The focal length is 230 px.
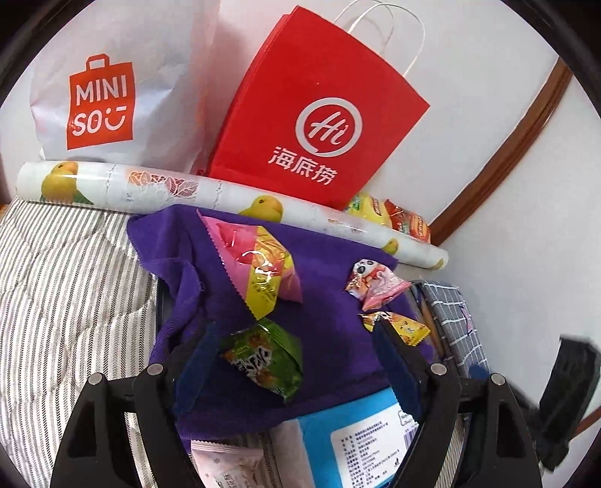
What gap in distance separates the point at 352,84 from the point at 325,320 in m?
0.282

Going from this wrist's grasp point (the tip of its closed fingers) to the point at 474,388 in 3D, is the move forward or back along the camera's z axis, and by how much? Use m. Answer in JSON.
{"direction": "back", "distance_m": 0.075}

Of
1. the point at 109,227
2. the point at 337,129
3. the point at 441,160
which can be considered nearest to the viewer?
the point at 109,227

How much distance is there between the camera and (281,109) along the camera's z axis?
22.0cm

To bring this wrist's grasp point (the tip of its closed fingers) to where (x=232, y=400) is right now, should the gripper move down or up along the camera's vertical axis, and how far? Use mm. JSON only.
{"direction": "down", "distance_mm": 72}

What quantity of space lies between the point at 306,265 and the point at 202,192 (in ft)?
0.531

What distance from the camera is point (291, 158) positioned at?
0.280 metres

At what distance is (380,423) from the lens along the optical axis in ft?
0.472

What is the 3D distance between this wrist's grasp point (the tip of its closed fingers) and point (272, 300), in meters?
0.061

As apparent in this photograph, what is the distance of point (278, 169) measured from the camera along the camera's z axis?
0.290 meters

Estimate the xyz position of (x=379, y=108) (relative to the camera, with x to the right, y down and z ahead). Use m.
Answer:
(0.106, -0.194, 0.233)

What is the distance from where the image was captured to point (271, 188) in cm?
31.2

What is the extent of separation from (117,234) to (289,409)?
9.34 inches

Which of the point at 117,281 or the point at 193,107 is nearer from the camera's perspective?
the point at 117,281

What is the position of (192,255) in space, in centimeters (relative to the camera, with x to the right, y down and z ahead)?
(-10.3, -0.5, 21.4)

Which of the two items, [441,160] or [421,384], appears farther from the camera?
[441,160]

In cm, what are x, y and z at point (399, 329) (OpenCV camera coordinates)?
(12.7, 8.4, 25.5)

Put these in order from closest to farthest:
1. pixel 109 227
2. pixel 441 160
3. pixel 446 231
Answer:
pixel 109 227 → pixel 441 160 → pixel 446 231

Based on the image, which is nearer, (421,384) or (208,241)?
(421,384)

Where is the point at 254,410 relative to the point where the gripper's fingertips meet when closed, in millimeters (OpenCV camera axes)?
(-30, 75, 12)

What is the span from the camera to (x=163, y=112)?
0.165 metres

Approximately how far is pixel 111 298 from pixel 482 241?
0.857m

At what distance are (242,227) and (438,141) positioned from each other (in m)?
0.517

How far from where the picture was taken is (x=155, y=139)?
0.606 feet

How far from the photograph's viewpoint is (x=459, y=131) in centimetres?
40.1

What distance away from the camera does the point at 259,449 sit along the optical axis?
0.142m

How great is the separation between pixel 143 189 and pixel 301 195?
0.217 metres
